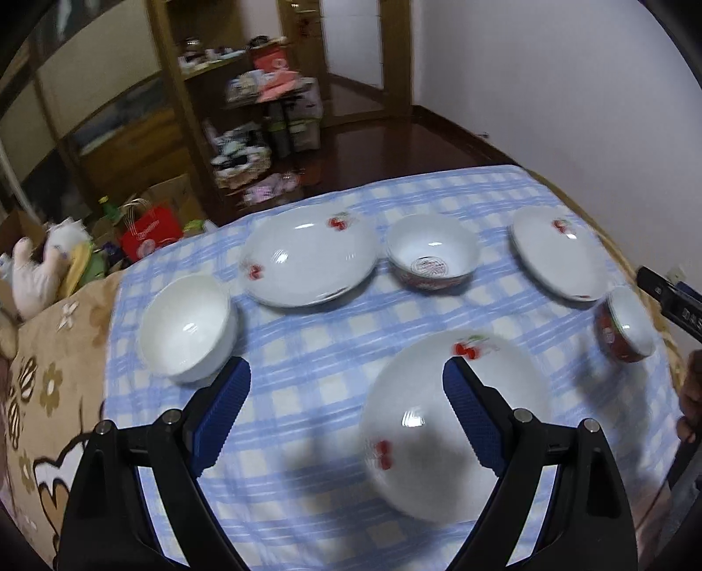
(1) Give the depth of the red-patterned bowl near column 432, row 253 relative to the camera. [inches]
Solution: 13.5
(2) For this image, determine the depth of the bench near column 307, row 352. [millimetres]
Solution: 273
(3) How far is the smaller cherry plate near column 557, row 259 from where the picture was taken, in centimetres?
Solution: 31.6
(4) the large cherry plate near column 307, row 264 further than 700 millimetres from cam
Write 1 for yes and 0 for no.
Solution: 0
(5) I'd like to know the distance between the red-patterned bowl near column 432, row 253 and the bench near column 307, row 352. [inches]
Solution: 7.9
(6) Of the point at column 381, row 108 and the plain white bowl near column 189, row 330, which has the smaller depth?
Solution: plain white bowl near column 189, row 330
